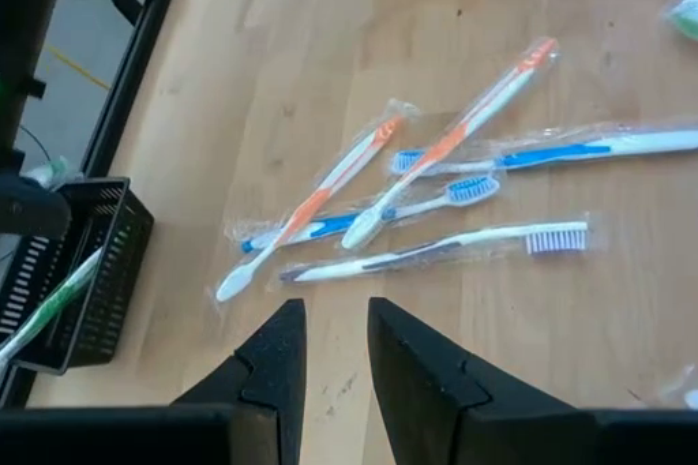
Would turning the camera right swing it toward or away from the white toothbrush seen at (472, 190)?
1: toward 2: away from

1

If this photo were mirrored horizontally, on which side of the gripper would the white toothbrush seen at (472, 190) appear, right or left?
1: left 2: right

1

To centre the black basket seen at (96, 198) in the photo, should the black basket seen at (96, 198) be slid right or left, as seen from the camera?
1: right 2: left

1

